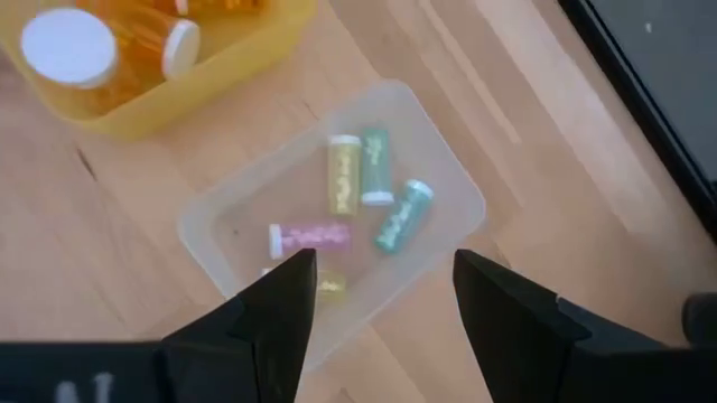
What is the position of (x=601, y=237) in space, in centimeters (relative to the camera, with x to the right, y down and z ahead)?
(26.0, 3.7, 38.5)

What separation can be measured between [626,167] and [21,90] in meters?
0.561

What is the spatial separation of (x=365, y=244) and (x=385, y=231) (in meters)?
0.021

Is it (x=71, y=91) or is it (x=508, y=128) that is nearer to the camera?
(x=71, y=91)

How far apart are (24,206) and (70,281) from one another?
0.059 meters

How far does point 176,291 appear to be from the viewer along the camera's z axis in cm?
26.6

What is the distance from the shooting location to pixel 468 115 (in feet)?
1.165

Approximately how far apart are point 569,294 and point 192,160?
1.227 feet

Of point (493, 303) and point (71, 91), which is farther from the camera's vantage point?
point (71, 91)

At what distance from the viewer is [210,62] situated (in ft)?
0.811

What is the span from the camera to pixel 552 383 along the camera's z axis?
6.4 centimetres

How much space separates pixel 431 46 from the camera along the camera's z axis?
0.352 m

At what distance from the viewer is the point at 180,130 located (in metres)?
0.280

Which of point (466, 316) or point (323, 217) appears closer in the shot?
point (466, 316)

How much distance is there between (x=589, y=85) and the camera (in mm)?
404

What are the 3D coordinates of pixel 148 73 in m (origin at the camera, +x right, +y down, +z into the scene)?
(-0.154, -0.096, 0.268)

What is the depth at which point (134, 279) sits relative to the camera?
25.9 centimetres

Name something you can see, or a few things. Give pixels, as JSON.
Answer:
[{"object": "clear bin", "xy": [335, 213]}]
